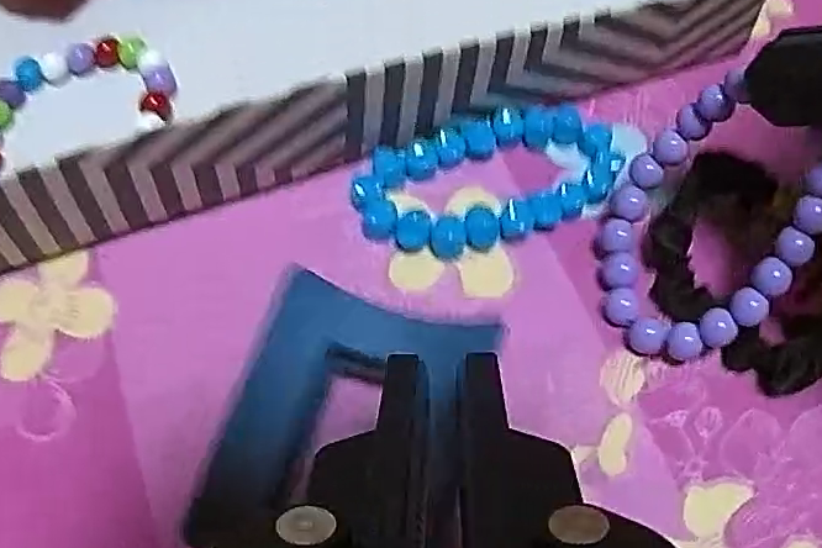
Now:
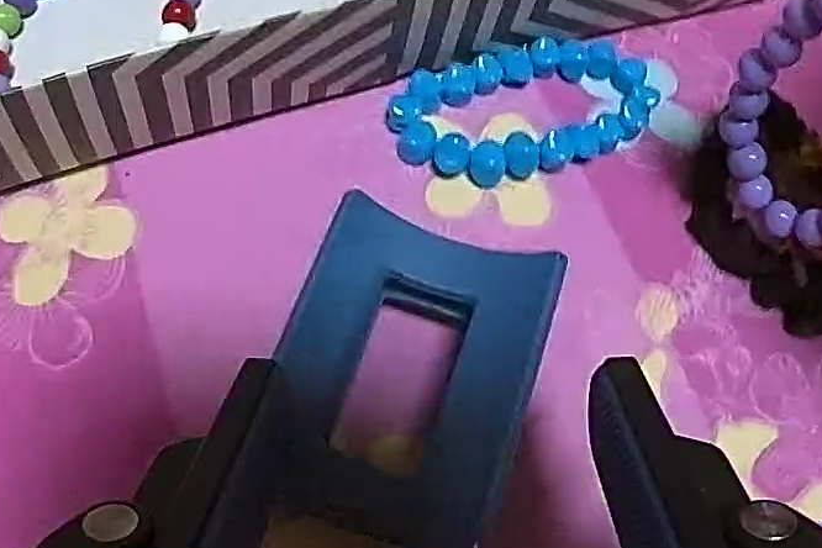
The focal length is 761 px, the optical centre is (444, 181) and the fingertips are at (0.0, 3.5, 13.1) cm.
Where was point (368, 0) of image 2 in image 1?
[318, 87]
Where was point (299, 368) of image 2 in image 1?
[244, 437]
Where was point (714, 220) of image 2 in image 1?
[679, 282]
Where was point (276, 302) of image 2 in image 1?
[242, 377]
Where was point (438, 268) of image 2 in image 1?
[385, 340]
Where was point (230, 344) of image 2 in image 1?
[195, 418]
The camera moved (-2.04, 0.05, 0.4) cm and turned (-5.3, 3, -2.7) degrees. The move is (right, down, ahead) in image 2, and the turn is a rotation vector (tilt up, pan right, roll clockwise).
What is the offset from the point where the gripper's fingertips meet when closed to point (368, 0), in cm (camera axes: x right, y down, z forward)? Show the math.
Same point in image 1: (318, 87)
Lens distortion: small
Corrected for the turn = (318, 87) rotated by (5.3, -3, 2.7) degrees = (281, 6)
Parallax in x = 281 - 368 = -87 px
Pixels from centre = 281 - 444 = -163 px
Depth = (focal length * move right - pixels from centre * move ahead) / parallax = (761 * (-2.04) - (-163) * 0.4) / (-87) = (-1552.44 - (-65.2)) / (-87) = -1487.24 / (-87) = 17.1 cm
Right of the camera = (x - centre x) * depth / focal length = (368 - 444) * 17.1 / 761 = -1.7 cm
Down from the camera = (y - centre y) * depth / focal length = (0 - 181) * 17.1 / 761 = -4.1 cm
Offset = (right, down, depth) - fingertips = (-1.7, -4.1, 17.1) - (0.0, 3.5, 13.1) = (-1.7, -7.6, 4.0) cm
Would closing now pinch that exact spot? no
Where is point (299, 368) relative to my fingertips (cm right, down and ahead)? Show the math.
Same point in image 1: (244, 437)
Lens distortion: large, but it mostly cancels out here
Corrected for the turn = (244, 437) rotated by (5.3, -3, 2.7) degrees = (196, 354)
Parallax in x = 196 - 299 = -103 px
Pixels from centre = 196 - 444 = -248 px
Depth = (focal length * move right - pixels from centre * move ahead) / parallax = (761 * (-2.04) - (-248) * 0.4) / (-103) = (-1552.44 - (-99.2)) / (-103) = -1453.24 / (-103) = 14.1 cm
Right of the camera: about -2.8 cm
Down from the camera: about 3.6 cm
Offset = (right, down, depth) - fingertips = (-2.8, 3.6, 14.1) - (0.0, 3.5, 13.1) = (-2.8, 0.1, 1.0) cm
Would closing now pinch that exact spot? maybe
